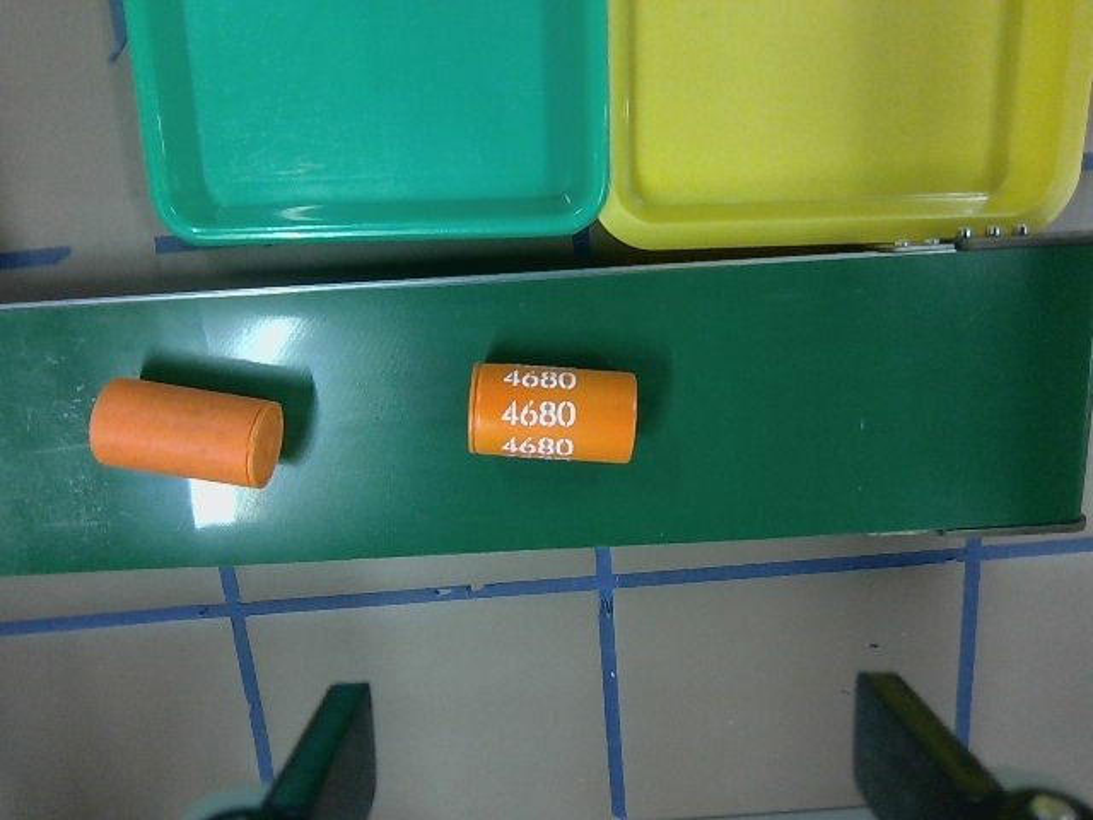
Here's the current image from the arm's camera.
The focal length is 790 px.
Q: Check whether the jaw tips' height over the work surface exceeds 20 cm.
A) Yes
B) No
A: A
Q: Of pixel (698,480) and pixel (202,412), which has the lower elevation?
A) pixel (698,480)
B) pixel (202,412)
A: A
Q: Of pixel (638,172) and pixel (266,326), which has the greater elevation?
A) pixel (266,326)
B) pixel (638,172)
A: A
